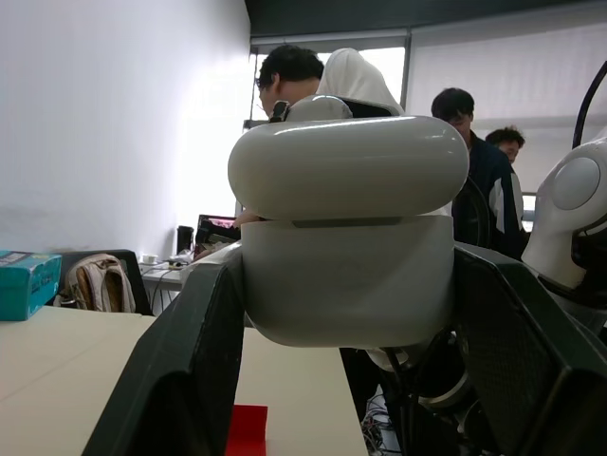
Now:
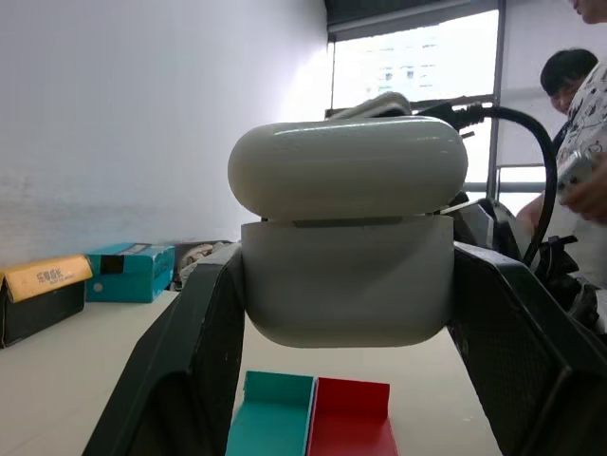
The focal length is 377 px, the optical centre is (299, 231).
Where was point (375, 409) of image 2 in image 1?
[253, 433]
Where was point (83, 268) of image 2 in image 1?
out of view
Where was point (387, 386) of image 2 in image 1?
[265, 408]
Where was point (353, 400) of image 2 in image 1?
[231, 425]
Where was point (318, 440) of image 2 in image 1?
out of view
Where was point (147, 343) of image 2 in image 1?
on the gripper
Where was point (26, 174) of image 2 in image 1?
out of view
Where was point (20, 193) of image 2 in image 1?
out of view
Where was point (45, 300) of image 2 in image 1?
out of view
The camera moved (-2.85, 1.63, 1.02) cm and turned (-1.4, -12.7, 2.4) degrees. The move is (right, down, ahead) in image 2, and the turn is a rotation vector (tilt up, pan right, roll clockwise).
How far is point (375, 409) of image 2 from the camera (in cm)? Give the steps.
In image 1: (253, 433)
Lens distortion: small
Without the rotation = (253, 433) rotated by (1.4, 12.7, -2.4) degrees = (345, 421)
Shift in x = 345 - 375 = -30 px
Pixels from centre = 345 - 299 = 46 px
Depth = (focal length * move right - pixels from centre * move ahead) / shift = (377 * (-2.85) - 46 * 1.02) / (-30) = (-1074.45 - 46.92) / (-30) = -1121.37 / (-30) = 37.4 cm
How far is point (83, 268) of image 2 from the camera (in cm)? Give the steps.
In image 1: out of view, so can't triangulate
Depth by eye ~ 73.0 cm
